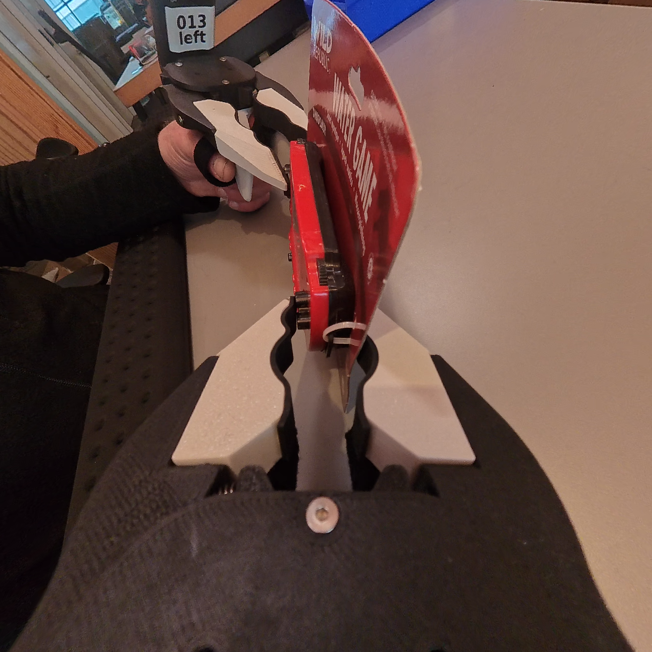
Pick the nearer of the point at column 17, row 558 and the point at column 117, row 225.
A) the point at column 117, row 225 B) the point at column 17, row 558
Answer: B
Estimate the true distance between the black sleeve seen at column 81, row 197 and the point at column 193, row 571.
A) 23.2 centimetres B) 76.2 centimetres C) 12.8 centimetres D) 42.1 centimetres
Answer: D
What is the direct line distance between the point at column 507, row 121 and the point at column 588, row 200?
A) 22.2 centimetres B) 11.6 centimetres C) 42.7 centimetres D) 82.2 centimetres
Answer: B
Estimate how far from the lens the black sleeve seen at column 81, row 197 is.
A) 14.6 centimetres B) 3.2 centimetres C) 6.8 centimetres D) 31.5 centimetres
Answer: D
